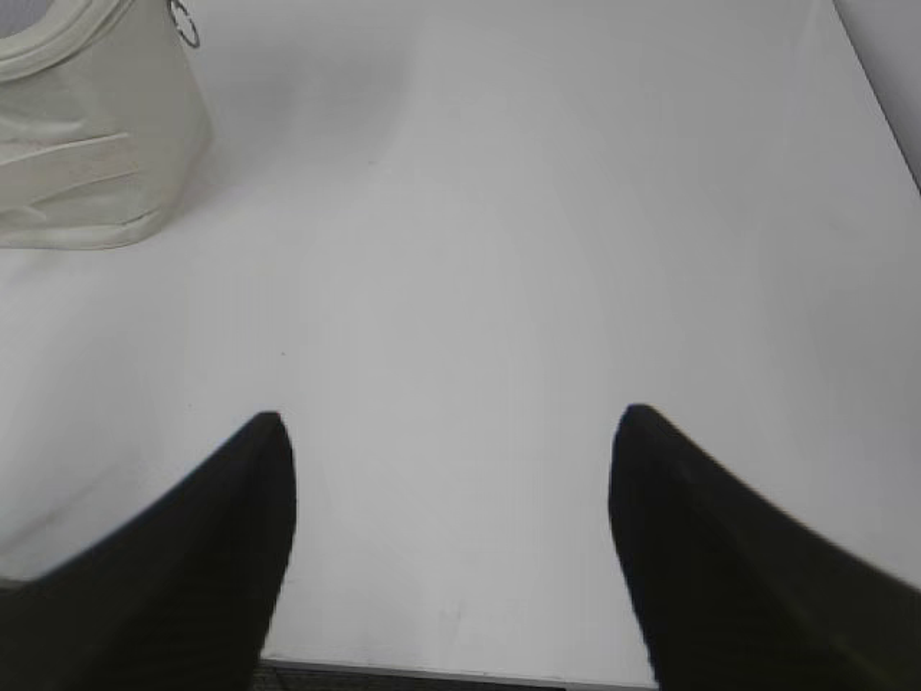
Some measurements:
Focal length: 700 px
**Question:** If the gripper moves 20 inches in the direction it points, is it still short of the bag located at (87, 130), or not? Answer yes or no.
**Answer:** no

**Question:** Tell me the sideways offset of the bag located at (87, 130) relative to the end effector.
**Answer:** From here, 7.0 inches to the left.

